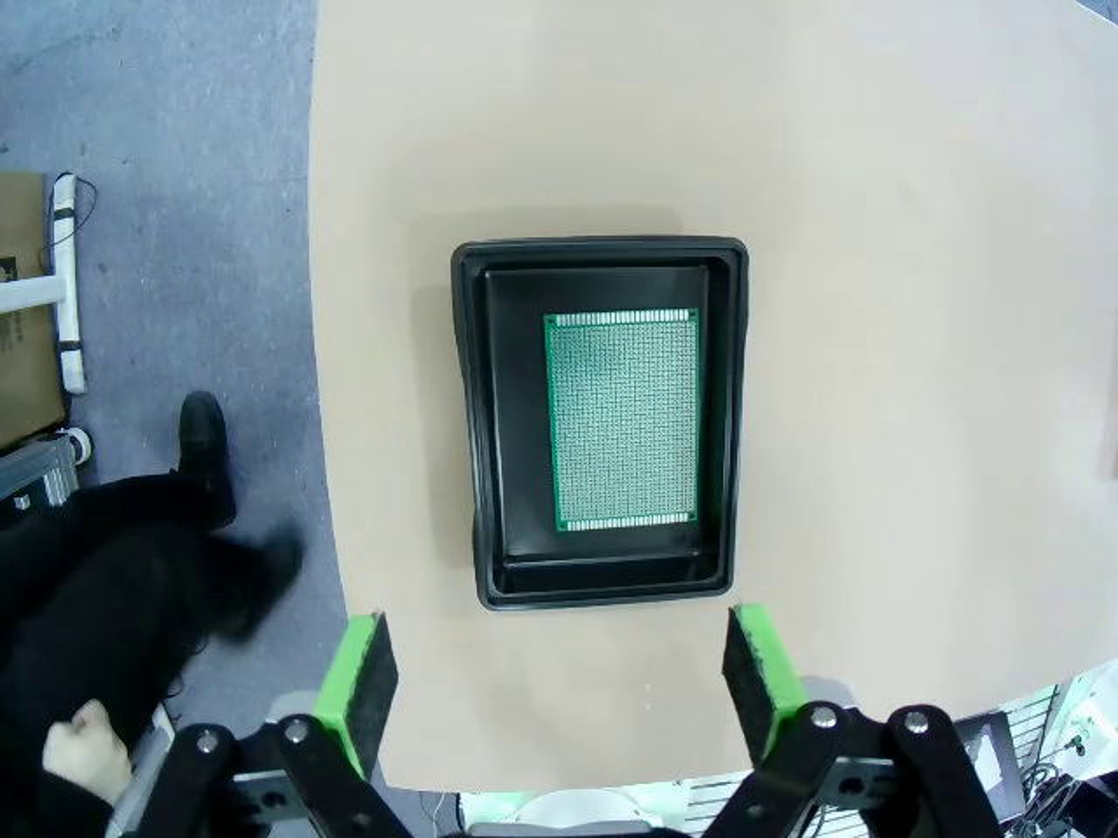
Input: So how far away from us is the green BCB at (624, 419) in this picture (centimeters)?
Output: around 33.0 cm
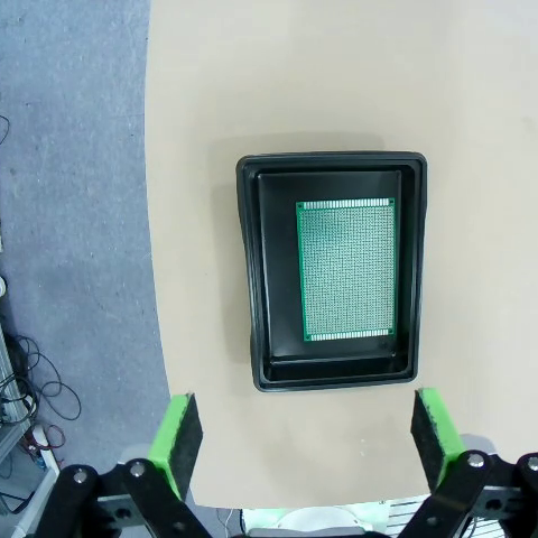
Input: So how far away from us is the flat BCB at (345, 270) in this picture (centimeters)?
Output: around 33.0 cm
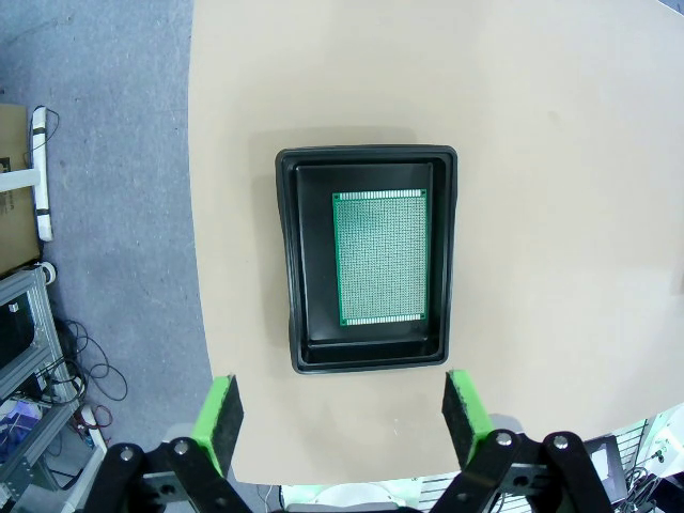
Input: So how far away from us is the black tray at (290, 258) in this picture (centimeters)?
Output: around 29.3 cm
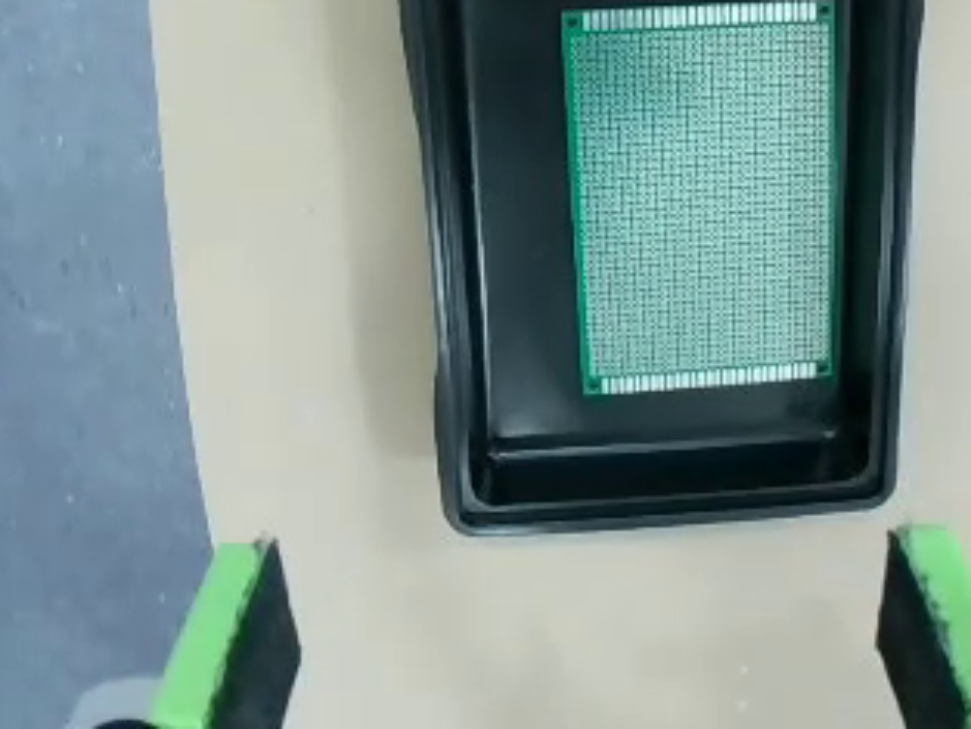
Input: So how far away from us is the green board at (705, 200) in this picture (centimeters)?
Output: around 33.0 cm
